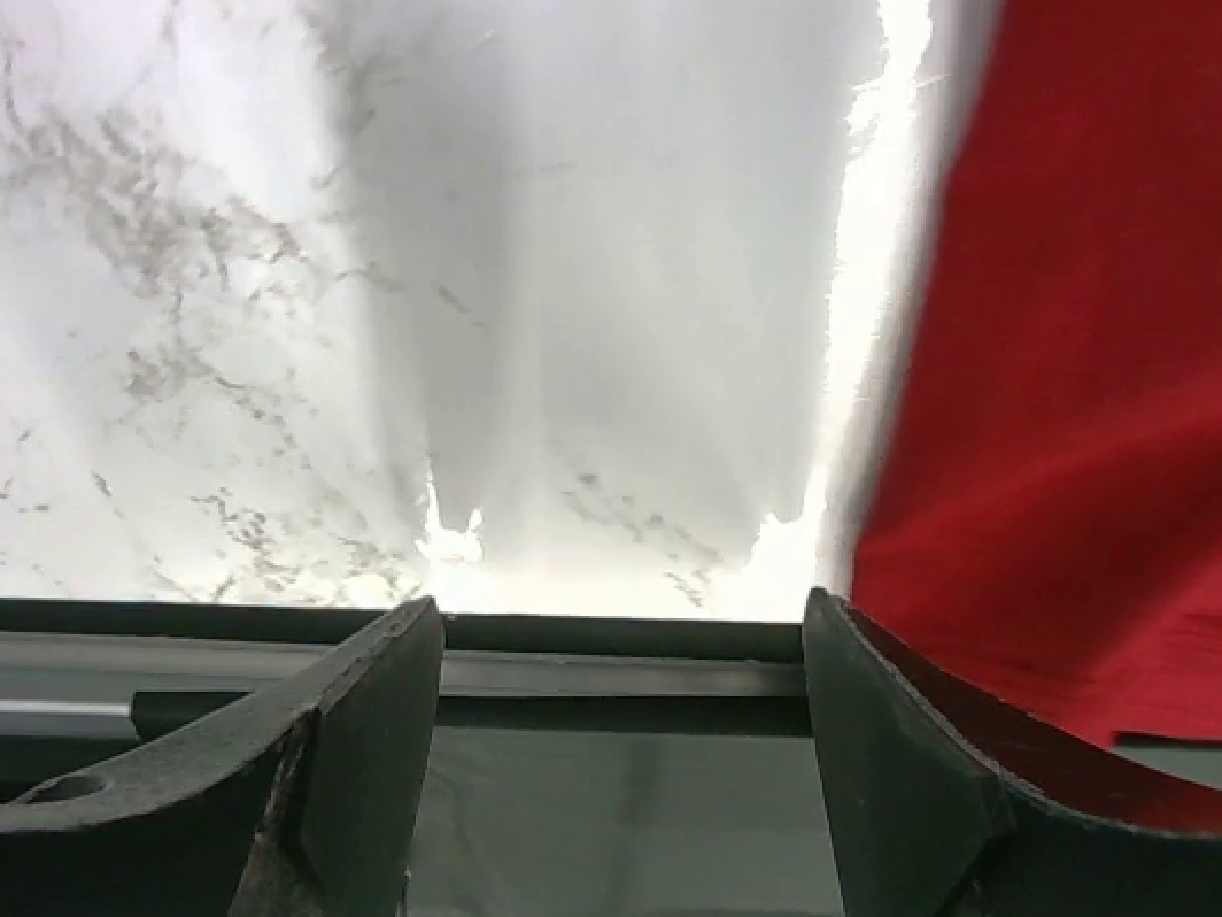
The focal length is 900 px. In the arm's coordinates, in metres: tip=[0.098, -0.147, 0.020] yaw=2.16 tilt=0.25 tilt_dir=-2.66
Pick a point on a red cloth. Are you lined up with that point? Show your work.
Red cloth: pixel (1106, 534)
Going straight down, the gripper lands at: (614, 562)
Error right in the picture ≈ 0.084 m
Error up in the picture ≈ 0.009 m
Picture right, in the arm's axes = (cos(yaw), sin(yaw)) = (cos(2.16), sin(2.16)) = (-0.556, 0.831)
Picture up, in the arm's axes = (-sin(yaw), cos(yaw)) = (-0.831, -0.556)
Move = error right × picture right + error up × picture up = 0.084 × (-0.556, 0.831) + 0.009 × (-0.831, -0.556) = (-0.054, 0.065) m
Goal = tip + move = (0.098, -0.147) + (-0.054, 0.065) = (0.044, -0.082) m
Distance to move = √((-0.054)² + 0.065²) = 0.085 m
Lined up (within 0.02 m)? 0.085 ≥ 0.02, so no
